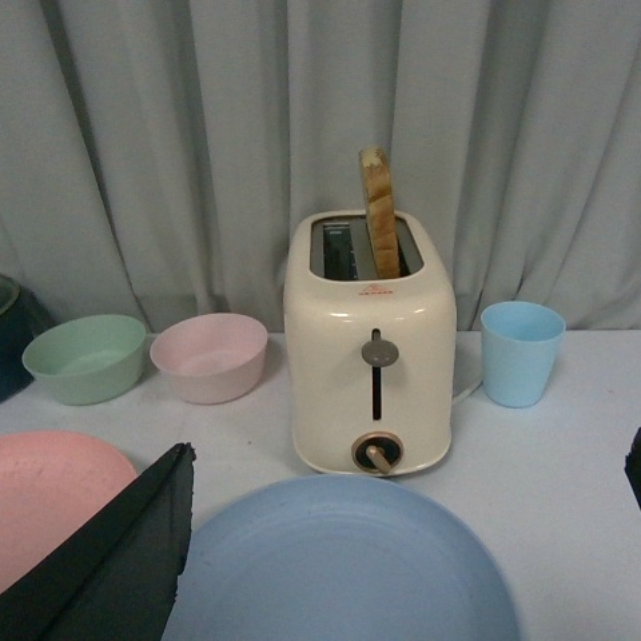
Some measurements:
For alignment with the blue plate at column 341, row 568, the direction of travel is left.
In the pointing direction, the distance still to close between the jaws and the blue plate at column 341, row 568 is 15.3 centimetres.
